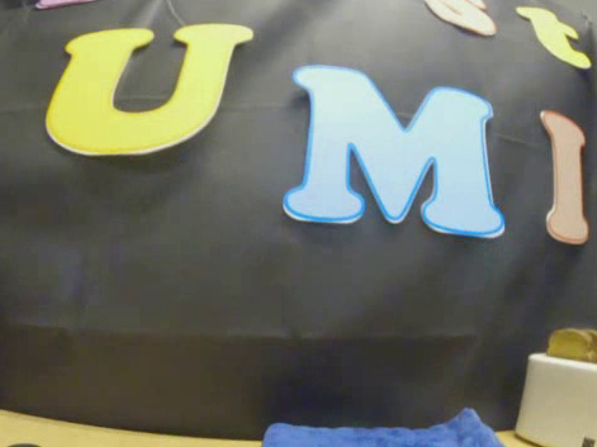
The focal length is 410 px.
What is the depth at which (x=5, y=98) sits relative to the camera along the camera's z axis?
58.7 centimetres

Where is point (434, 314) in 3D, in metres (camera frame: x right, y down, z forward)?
(0.214, 0.156, 0.594)

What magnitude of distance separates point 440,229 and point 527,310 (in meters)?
0.235

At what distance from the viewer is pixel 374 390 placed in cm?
55.9

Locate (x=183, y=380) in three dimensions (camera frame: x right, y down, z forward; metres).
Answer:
(-0.170, 0.252, 0.527)

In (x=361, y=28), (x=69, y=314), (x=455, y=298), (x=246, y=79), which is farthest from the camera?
(x=361, y=28)

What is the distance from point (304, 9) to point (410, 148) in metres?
0.419

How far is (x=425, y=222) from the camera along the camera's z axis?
627mm

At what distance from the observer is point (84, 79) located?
62.5 cm

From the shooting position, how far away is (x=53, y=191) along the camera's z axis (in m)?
0.560

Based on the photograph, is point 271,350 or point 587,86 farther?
point 587,86

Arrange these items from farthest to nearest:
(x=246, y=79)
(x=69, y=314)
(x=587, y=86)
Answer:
(x=587, y=86) → (x=246, y=79) → (x=69, y=314)

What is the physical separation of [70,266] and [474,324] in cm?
64.7

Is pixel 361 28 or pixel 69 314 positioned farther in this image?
pixel 361 28

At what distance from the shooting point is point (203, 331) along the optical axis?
1.783ft

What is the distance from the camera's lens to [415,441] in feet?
1.548

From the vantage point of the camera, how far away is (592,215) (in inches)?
27.71

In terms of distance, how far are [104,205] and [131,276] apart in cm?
13.3

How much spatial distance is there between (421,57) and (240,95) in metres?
0.381

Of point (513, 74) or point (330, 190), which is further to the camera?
point (513, 74)

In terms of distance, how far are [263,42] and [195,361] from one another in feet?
2.115

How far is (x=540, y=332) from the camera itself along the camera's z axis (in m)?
0.615

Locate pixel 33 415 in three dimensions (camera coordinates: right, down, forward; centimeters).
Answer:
(-45.3, 33.6, 49.8)
